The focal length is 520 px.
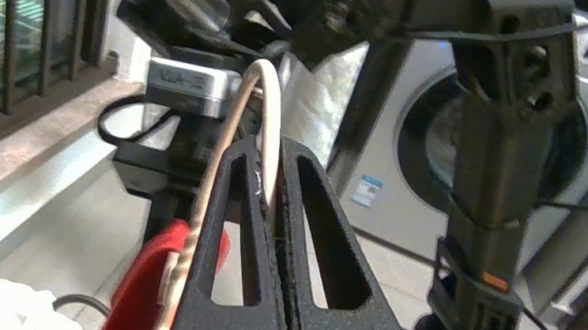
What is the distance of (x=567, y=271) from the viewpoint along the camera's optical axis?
1540 millimetres

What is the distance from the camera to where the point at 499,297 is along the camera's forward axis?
0.576 metres

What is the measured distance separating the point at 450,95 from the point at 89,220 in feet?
3.326

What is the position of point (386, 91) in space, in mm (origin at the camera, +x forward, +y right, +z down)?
(1484, 252, -206)

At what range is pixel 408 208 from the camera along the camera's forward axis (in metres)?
1.654

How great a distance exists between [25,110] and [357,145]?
938mm

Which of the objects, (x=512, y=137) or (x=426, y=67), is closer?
(x=512, y=137)

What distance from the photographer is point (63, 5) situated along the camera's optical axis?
3.902ft

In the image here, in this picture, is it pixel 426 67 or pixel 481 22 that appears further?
pixel 426 67

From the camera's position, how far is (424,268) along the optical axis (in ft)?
5.596

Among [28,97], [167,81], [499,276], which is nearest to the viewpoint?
[167,81]

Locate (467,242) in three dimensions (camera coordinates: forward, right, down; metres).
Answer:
(0.559, 0.177, 0.081)

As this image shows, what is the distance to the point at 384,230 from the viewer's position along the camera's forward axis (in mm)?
1720

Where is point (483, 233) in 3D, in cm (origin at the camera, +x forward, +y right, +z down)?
(54.1, 18.6, 6.8)

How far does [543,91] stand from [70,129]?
3.474 feet

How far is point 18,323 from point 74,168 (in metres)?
0.763

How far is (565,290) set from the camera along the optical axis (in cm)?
154.7

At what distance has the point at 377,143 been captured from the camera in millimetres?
1567

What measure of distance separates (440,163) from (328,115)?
29.39 inches

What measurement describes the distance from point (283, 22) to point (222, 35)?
5.2 cm

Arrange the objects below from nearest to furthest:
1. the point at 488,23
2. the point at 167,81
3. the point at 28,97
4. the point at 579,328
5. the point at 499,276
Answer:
1. the point at 167,81
2. the point at 488,23
3. the point at 499,276
4. the point at 28,97
5. the point at 579,328

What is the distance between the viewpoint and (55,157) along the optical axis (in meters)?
1.217

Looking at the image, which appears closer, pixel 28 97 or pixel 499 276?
pixel 499 276
